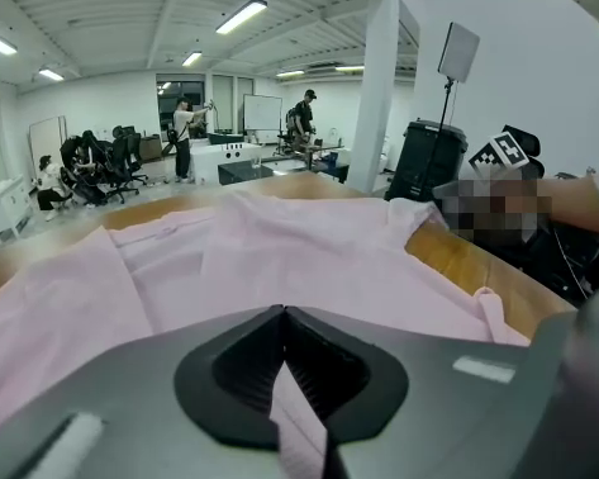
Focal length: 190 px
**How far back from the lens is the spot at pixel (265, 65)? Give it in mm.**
4265 millimetres

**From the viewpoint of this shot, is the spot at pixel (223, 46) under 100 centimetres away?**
no

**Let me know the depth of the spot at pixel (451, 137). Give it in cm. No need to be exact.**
129 centimetres

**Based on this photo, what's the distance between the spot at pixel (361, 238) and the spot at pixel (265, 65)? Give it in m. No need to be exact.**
6.60 metres

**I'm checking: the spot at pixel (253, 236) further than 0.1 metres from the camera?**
yes

